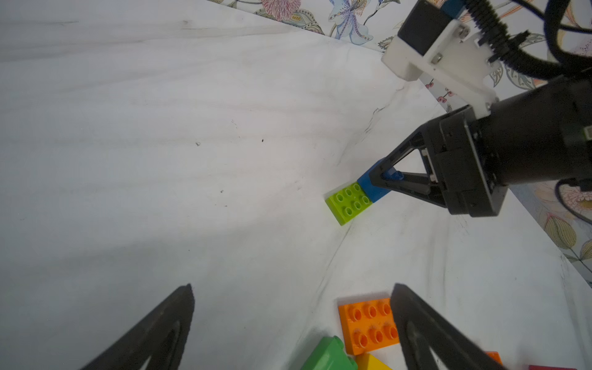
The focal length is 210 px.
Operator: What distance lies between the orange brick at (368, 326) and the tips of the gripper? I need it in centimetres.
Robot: 11.4
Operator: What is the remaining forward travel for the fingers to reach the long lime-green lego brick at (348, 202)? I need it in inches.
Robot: 5.1
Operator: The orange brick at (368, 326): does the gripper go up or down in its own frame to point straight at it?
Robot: down
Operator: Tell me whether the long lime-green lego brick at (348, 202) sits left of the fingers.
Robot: No
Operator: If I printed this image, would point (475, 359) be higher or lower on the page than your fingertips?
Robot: Lower
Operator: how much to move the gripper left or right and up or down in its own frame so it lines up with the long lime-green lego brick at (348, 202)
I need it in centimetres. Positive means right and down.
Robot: (6.0, 3.4)
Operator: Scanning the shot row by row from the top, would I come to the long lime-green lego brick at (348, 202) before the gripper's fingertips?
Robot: Yes
